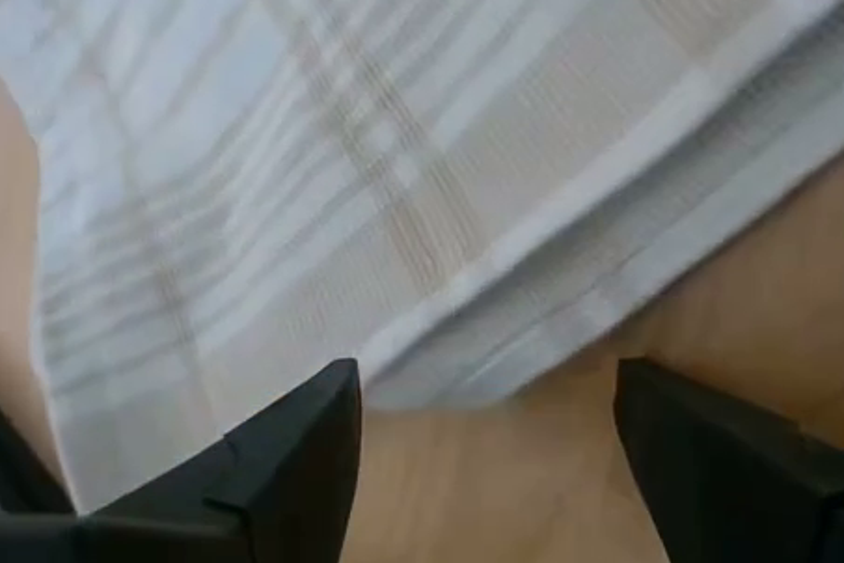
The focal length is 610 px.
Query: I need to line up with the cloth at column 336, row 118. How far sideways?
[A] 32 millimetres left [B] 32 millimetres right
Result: A
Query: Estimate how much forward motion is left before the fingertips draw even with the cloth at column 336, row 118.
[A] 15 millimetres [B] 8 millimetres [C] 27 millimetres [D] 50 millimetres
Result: D
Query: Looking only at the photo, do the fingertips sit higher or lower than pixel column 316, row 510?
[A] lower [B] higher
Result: B
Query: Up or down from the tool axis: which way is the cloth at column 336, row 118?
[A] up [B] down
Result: A
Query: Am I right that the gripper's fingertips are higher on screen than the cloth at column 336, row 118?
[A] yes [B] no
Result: B
